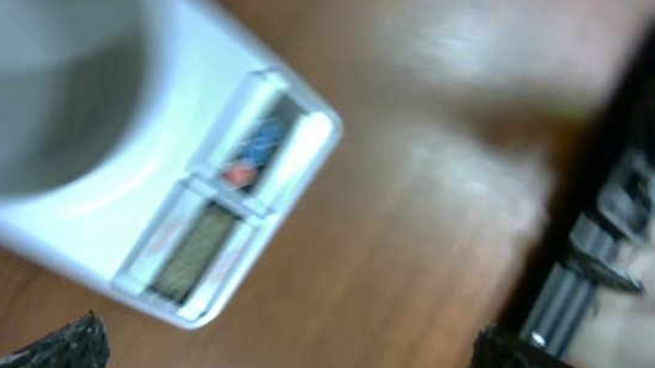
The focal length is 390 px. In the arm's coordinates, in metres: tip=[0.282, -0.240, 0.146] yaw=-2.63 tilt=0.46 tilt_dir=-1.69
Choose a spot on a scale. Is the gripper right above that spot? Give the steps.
Scale: at (156, 229)
Spot straight below the gripper: (228, 243)
Gap right in the picture ≈ -0.039 m
Gap up in the picture ≈ 0.010 m
Picture right, in the arm's axes = (cos(yaw), sin(yaw)) = (cos(-2.63), sin(-2.63)) = (-0.872, -0.490)
Picture up, in the arm's axes = (-sin(yaw), cos(yaw)) = (0.490, -0.872)
Move = gap right × picture right + gap up × picture up = -0.039 × (-0.872, -0.490) + 0.010 × (0.490, -0.872) = (0.039, 0.010) m
Goal = tip + move = (0.282, -0.240) + (0.039, 0.010) = (0.321, -0.230) m
Length of the move = √(0.039² + 0.010²) = 0.040 m
Lined up (within 0.02 m)? 0.040 ≥ 0.02, so no
